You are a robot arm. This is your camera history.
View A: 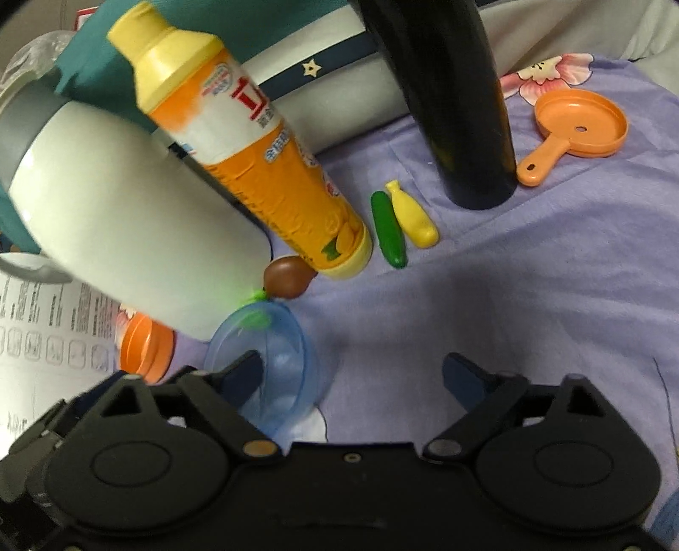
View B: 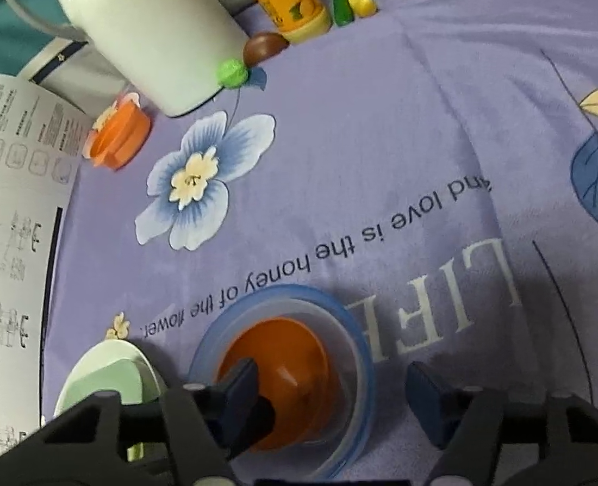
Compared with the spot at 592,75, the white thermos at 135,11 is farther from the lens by 5.9 inches.
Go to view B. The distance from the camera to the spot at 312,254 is 10.2 inches.
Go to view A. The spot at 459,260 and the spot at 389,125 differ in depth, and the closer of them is the spot at 459,260.
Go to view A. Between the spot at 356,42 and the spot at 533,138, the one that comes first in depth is the spot at 356,42.
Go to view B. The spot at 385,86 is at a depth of 11.9 inches.
